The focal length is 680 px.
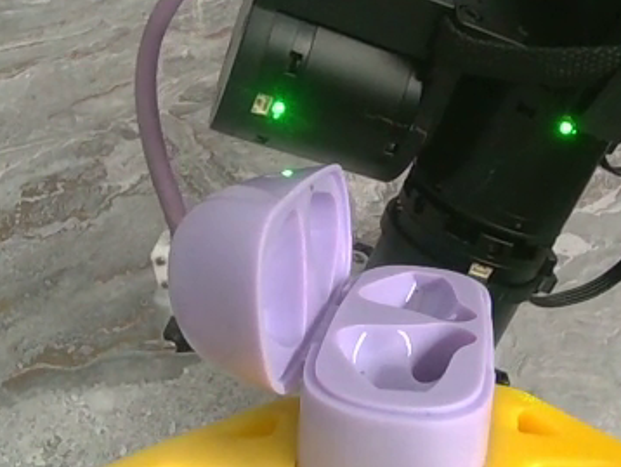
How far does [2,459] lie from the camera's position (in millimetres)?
305

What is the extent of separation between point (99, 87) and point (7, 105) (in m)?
0.060

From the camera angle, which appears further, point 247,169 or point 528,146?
point 247,169

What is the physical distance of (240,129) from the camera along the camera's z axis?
188 millimetres

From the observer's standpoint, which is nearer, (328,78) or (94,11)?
(328,78)

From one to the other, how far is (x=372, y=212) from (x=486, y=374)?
0.371 metres

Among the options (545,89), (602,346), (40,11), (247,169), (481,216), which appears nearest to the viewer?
(545,89)

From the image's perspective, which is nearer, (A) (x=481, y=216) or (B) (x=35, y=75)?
(A) (x=481, y=216)

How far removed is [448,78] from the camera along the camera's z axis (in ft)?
0.573

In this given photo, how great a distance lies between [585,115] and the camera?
0.169 metres

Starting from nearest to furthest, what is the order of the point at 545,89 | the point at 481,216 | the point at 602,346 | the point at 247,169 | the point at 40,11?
1. the point at 545,89
2. the point at 481,216
3. the point at 602,346
4. the point at 247,169
5. the point at 40,11

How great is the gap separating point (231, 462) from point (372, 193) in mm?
384

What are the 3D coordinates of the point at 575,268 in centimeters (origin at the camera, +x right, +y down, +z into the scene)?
(17.4, 2.3, 43.8)

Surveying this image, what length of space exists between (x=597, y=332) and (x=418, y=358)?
371 mm

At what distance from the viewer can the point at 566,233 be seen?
460mm

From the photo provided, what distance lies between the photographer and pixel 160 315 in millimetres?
364

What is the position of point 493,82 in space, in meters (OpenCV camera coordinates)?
(0.050, -0.042, 0.182)

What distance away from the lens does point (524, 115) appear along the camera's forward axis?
181mm

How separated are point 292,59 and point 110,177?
0.274 m

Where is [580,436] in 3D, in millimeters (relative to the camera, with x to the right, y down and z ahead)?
(29, 21, 71)

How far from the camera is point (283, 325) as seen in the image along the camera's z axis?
76 millimetres

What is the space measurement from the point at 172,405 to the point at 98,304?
0.069 meters

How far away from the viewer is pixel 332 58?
0.173m
